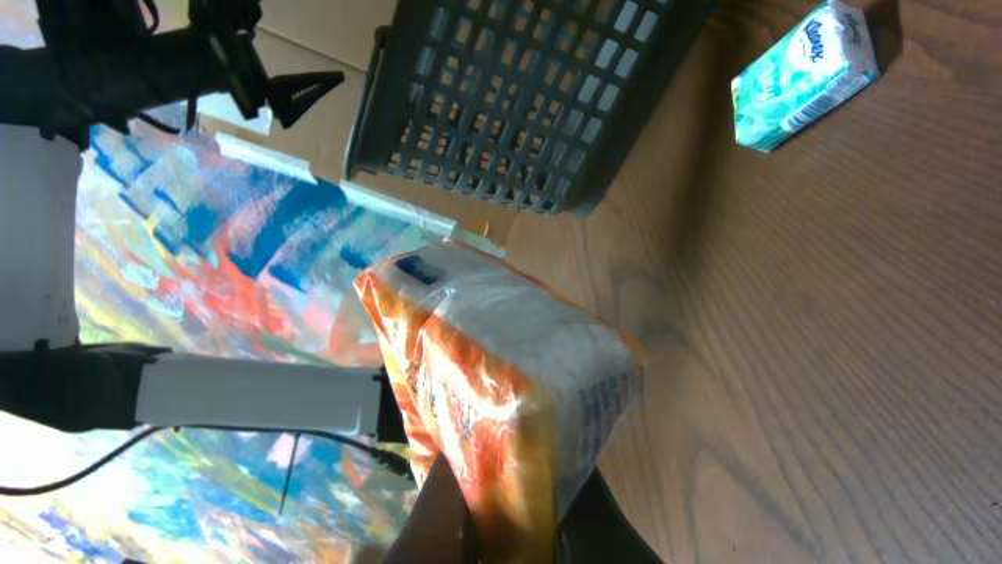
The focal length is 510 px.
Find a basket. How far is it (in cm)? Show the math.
Position in the image: (517, 85)
Opposite edges: (360, 106), (653, 106)
Size in pixels = 653 - 360 = 293 px
Physical size ≈ 29.6 cm
Depth = focal length * physical size / size in pixels = 510 * 29.6 / 293 = 51.5 cm
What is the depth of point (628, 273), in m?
0.459
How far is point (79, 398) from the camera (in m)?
0.387
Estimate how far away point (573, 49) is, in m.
0.482
